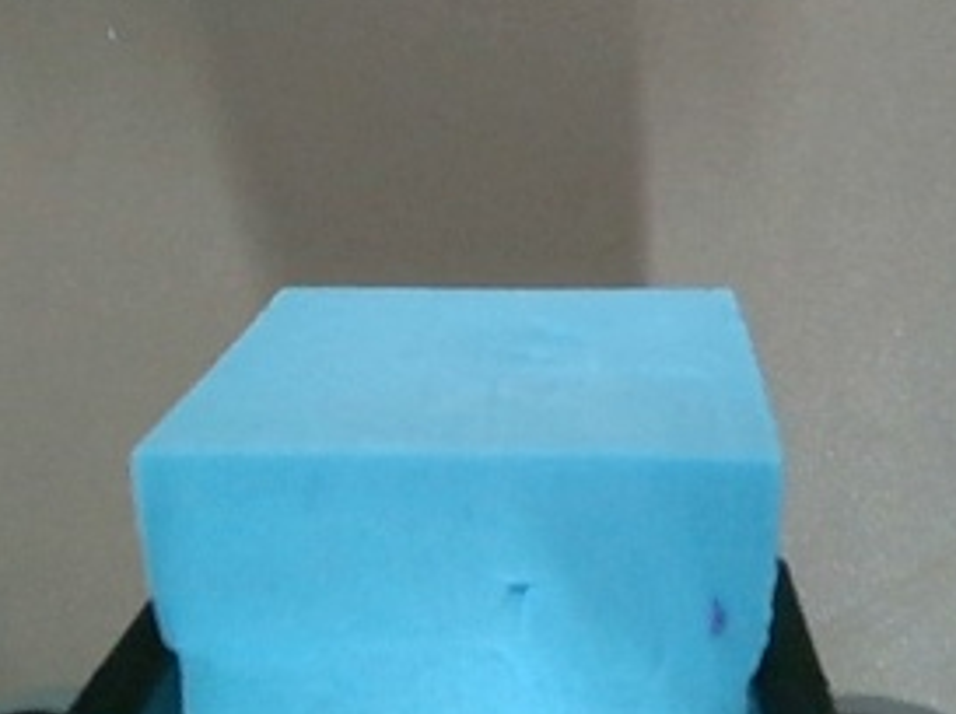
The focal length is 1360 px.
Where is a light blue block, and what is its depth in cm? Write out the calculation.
Pixel: (463, 526)
Opposite edges: (166, 637), (765, 637)
Size in pixels = 765 − 166 = 599 px
True size ≈ 5.8 cm
Distance = focal length × true size ÷ size in pixels = 1360 × 5.8 ÷ 599 = 13.2 cm
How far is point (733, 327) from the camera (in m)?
0.17
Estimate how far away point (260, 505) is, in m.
0.13
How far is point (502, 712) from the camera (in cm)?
13.0
